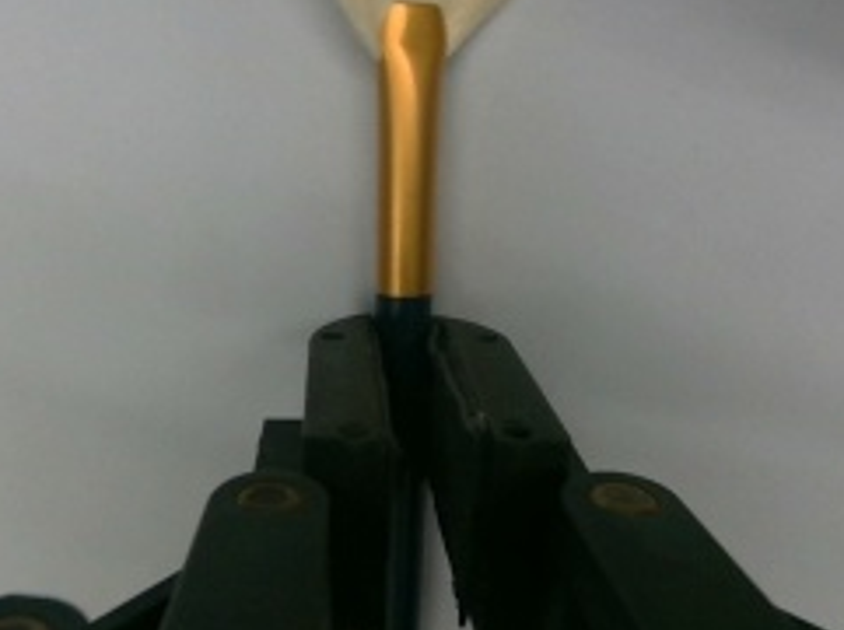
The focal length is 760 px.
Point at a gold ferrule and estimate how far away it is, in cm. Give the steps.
Pixel: (414, 36)
Opposite edges: (413, 5), (413, 295)
Size in the image = 295 - 5 = 290 px
Actual size ≈ 3.2 cm
Distance = focal length · actual size / size in the image = 760 · 3.2 / 290 = 8.4 cm
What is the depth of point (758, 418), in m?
0.10
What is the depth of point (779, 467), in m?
0.10
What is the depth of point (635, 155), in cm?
9.4
